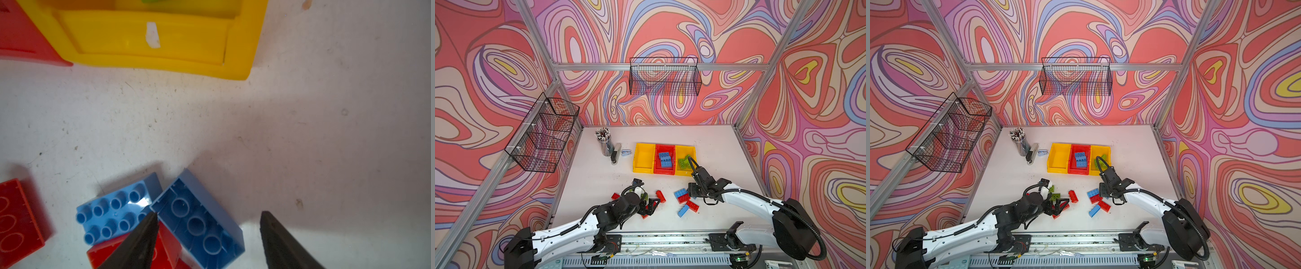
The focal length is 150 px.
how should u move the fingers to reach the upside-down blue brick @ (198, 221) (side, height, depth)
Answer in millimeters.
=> left: 6 mm, down: 17 mm and forward: 10 mm
